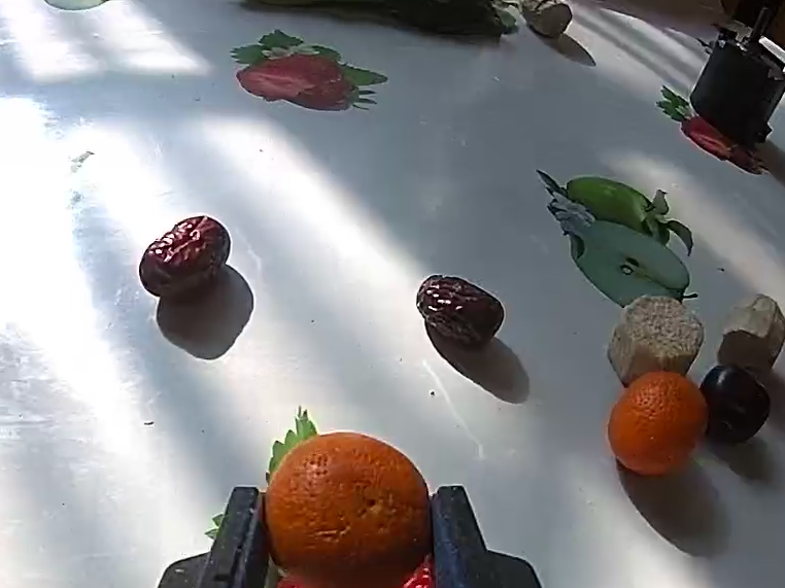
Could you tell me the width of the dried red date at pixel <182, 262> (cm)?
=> 2.0 cm.
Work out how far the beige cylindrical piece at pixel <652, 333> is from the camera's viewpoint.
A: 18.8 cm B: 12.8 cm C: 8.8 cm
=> A
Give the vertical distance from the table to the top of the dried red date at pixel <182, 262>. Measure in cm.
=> 1.9 cm.
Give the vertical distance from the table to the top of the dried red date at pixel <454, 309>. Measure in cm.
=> 1.7 cm.
